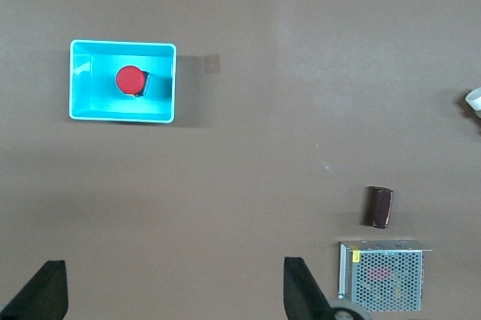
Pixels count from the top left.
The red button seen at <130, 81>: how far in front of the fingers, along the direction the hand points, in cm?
roughly 33.6 centimeters
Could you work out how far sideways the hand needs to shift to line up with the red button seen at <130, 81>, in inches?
3.3 inches to the left
